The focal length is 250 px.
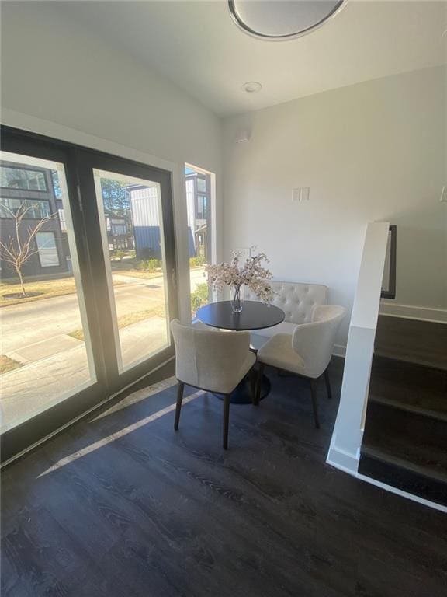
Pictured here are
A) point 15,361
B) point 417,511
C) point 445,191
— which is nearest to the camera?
point 417,511

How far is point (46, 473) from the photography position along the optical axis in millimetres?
1620

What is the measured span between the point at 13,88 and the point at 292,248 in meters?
2.82

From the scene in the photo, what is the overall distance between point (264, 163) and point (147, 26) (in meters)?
1.77

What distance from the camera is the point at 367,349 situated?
1449 millimetres

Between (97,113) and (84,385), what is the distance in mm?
2195

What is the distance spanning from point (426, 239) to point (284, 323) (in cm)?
167

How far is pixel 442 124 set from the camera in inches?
89.1

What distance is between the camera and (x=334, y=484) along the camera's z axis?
5.06 ft

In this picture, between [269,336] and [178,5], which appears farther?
[269,336]

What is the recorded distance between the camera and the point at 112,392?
2342 mm

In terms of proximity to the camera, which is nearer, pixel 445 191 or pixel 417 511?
pixel 417 511

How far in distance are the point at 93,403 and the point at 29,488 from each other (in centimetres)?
70

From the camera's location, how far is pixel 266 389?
95.7 inches

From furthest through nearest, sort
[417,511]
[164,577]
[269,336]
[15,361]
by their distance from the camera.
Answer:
[269,336], [15,361], [417,511], [164,577]

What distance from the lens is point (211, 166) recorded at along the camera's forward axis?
3.24m

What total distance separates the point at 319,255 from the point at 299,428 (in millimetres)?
1988

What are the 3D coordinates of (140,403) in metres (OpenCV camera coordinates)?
(-0.76, 0.96, 2.27)

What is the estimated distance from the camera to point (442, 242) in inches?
95.5

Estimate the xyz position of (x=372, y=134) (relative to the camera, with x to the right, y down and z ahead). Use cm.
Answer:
(153, -168, 253)

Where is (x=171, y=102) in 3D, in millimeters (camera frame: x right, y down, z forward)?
(-536, -2003, 2518)

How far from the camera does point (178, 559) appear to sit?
1.20m

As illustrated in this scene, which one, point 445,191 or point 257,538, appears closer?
point 257,538
